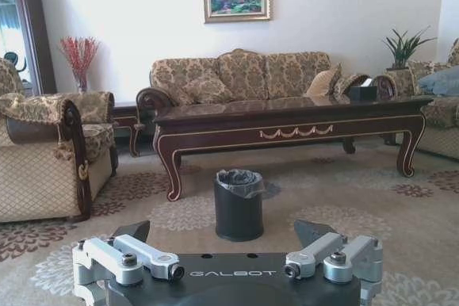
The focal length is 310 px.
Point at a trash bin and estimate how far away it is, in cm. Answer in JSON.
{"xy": [239, 204], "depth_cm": 133.7}
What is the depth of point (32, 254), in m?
1.379
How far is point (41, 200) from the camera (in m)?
1.600
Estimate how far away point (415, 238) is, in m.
1.308
